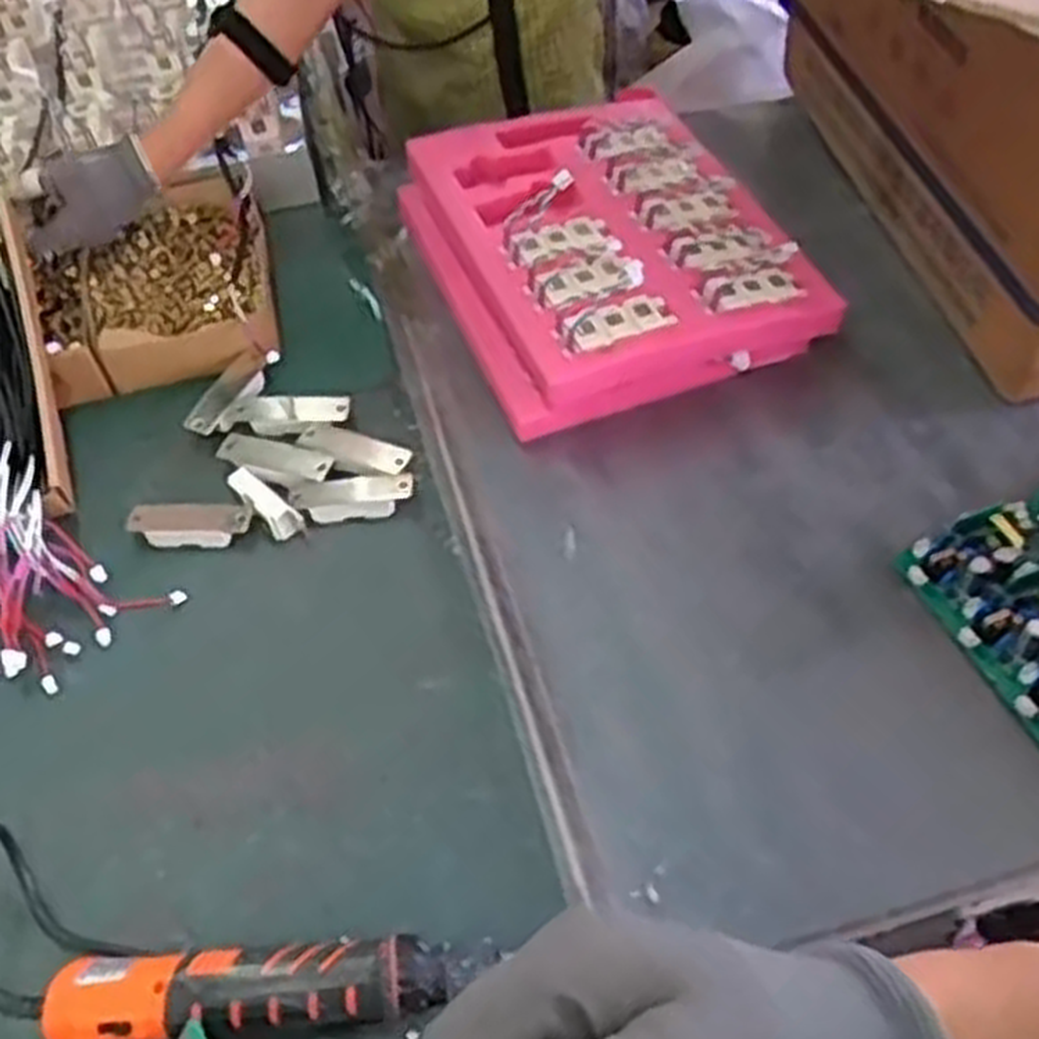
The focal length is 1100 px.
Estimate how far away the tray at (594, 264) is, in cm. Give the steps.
Opposite edges: (407, 145), (842, 317)
Actual span ≈ 38.8 cm
Span in pixels = √((842 - 407)² + (317 - 145)²) = 468 px
Distance from the camera = focal length × actual span / span in pixels = 1100 × 38.8 / 468 = 91.2 cm
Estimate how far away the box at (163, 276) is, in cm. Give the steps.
Opposite edges: (40, 313), (270, 262)
Actual span ≈ 19.9 cm
Span in pixels = √((270 - 40)² + (313 - 262)²) = 236 px
Distance from the camera = focal length × actual span / span in pixels = 1100 × 19.9 / 236 = 92.8 cm
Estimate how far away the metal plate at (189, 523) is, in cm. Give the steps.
Opposite edges: (125, 526), (250, 526)
Actual span ≈ 8.9 cm
Span in pixels = 250 - 125 = 125 px
Distance from the camera = focal length × actual span / span in pixels = 1100 × 8.9 / 125 = 78.3 cm
